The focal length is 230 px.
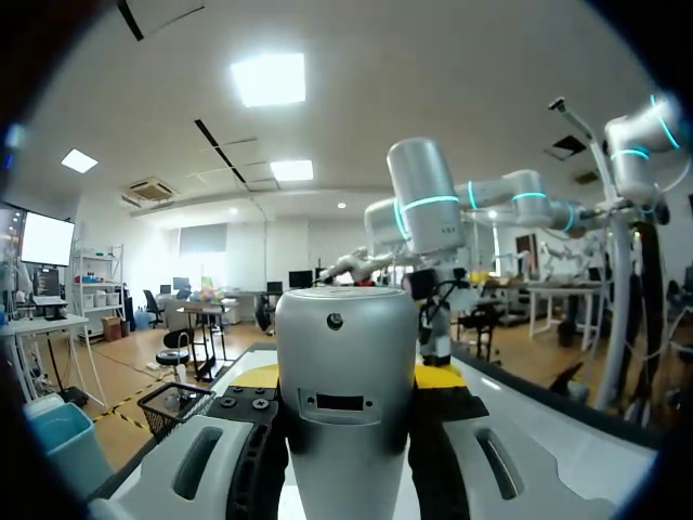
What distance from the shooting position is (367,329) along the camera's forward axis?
0.219 ft

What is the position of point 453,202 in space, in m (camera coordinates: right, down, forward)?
(0.155, -0.101, 0.317)

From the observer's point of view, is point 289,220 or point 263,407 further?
point 289,220

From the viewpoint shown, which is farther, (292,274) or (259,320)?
(292,274)

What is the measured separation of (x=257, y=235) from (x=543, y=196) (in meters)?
5.025

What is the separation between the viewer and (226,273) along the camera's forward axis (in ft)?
14.853

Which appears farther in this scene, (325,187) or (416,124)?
(325,187)

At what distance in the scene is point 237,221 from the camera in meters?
4.681

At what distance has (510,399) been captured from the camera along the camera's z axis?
0.936 ft

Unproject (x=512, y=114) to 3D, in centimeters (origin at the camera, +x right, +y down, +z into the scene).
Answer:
(174.0, -166.7, 159.5)

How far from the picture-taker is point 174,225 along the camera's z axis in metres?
4.328

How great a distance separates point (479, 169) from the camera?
3.055 m

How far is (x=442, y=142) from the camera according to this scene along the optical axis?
2.454 meters

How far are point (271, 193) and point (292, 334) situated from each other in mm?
4196

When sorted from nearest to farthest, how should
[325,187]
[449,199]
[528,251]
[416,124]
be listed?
1. [449,199]
2. [416,124]
3. [325,187]
4. [528,251]

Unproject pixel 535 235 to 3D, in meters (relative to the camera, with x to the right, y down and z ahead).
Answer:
(4.543, -0.805, 4.310)

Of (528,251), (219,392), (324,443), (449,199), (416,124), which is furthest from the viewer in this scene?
(528,251)

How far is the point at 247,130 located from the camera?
202.3 centimetres

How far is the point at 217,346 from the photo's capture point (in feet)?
9.099

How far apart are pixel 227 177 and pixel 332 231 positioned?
2.581m

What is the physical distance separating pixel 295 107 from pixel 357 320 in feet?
7.905

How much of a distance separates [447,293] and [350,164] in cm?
323.9

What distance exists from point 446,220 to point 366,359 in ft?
0.967
